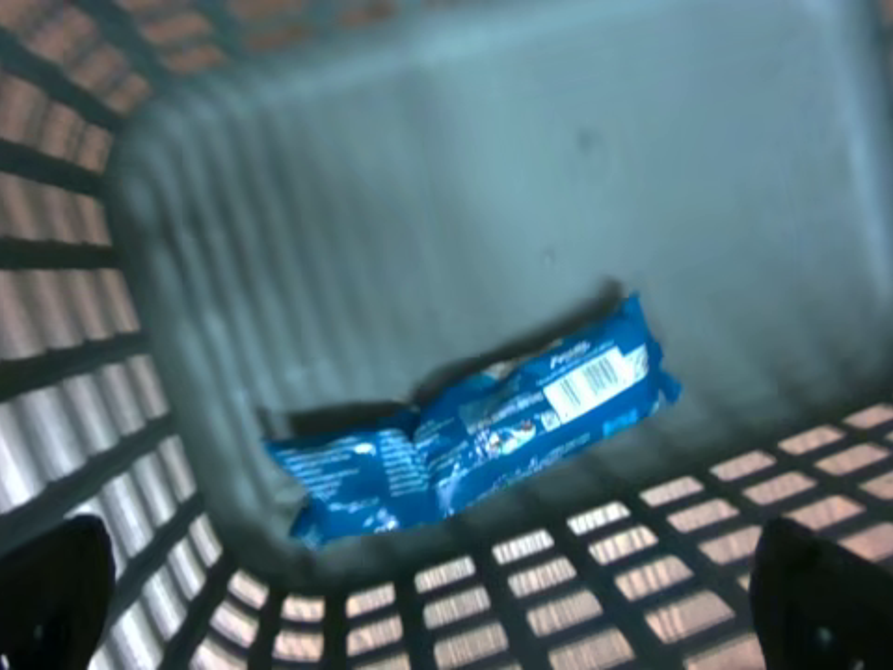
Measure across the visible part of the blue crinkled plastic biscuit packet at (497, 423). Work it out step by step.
True span ≈ 16.7 cm
Edge pixels: (308, 499), (661, 358)
Apparent span = √((661 - 308)² + (499 - 358)²) = 380 px
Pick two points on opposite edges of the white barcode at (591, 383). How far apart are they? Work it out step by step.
True span ≈ 4.9 cm
Edge pixels: (553, 406), (646, 352)
Apparent span = √((646 - 553)² + (406 - 352)²) = 108 px
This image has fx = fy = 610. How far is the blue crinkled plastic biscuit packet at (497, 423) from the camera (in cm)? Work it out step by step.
Depth = focal length × true span / apparent span = 610 × 16.7 / 380 = 26.8 cm
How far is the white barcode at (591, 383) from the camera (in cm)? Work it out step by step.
Depth = focal length × true span / apparent span = 610 × 4.9 / 108 = 27.7 cm
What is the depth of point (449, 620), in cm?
23.1
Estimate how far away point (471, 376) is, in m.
0.28
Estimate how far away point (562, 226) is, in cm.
28.3
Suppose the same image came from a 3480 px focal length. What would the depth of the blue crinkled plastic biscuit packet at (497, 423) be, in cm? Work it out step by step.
Depth = focal length × true span / apparent span = 3480 × 16.7 / 380 = 152.9 cm
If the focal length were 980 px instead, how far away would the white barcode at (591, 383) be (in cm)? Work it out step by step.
Depth = focal length × true span / apparent span = 980 × 4.9 / 108 = 44.5 cm
